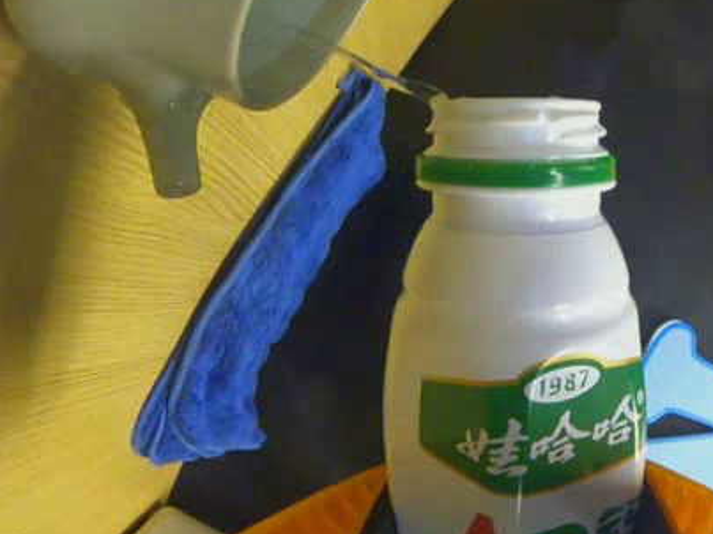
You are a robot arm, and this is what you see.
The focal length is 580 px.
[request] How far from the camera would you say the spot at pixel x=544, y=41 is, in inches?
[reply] 17.3 inches
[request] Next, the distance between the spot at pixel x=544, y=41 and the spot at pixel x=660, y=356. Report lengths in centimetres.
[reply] 32.6 centimetres
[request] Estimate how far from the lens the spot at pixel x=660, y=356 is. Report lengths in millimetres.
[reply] 400 millimetres
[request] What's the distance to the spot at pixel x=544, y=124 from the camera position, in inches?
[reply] 3.2 inches
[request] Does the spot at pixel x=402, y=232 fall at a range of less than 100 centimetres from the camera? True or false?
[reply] true
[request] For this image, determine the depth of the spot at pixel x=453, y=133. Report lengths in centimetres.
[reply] 8.8 centimetres
